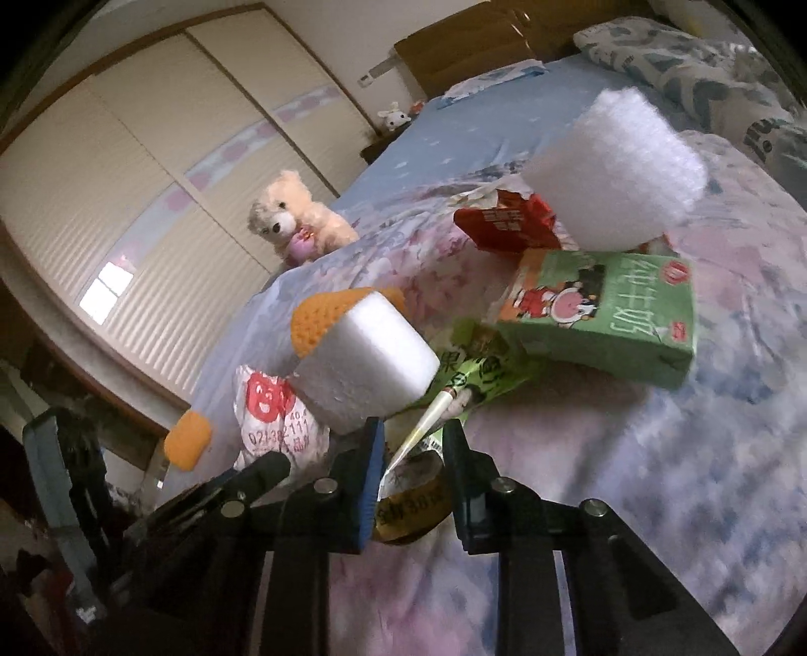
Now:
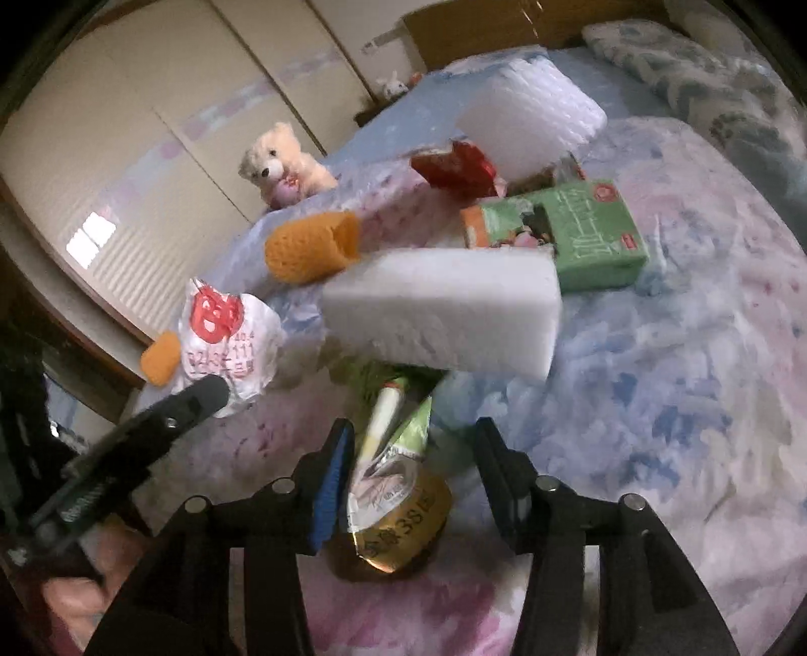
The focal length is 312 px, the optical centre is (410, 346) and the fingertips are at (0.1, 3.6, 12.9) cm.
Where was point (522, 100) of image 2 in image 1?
[612, 152]
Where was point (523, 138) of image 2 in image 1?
[614, 202]
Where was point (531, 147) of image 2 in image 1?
[624, 214]
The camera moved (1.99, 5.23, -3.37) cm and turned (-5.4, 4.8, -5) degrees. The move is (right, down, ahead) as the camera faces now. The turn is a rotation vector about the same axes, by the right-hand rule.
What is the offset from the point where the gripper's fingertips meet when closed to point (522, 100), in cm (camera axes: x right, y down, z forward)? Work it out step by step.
Same point in image 1: (612, 152)
Lens distortion: too large to triangulate
Depth ≈ 10.9 cm
Right of the camera ≈ 5.4 cm
Down from the camera ≈ -12.0 cm
Offset = (right, down, depth) − fingertips = (5.4, -12.0, 10.9) − (0.1, 3.6, 12.9) = (5.3, -15.6, -2.0) cm
Between the fingers? no
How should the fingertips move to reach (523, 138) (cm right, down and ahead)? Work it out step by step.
Same point in image 1: (614, 202)
Lens distortion: too large to triangulate
Depth ≈ 12.5 cm
Right of the camera ≈ 5.7 cm
Down from the camera ≈ -10.6 cm
Offset = (right, down, depth) − fingertips = (5.7, -10.6, 12.5) − (0.1, 3.6, 12.9) = (5.6, -14.2, -0.4) cm
Between the fingers? no
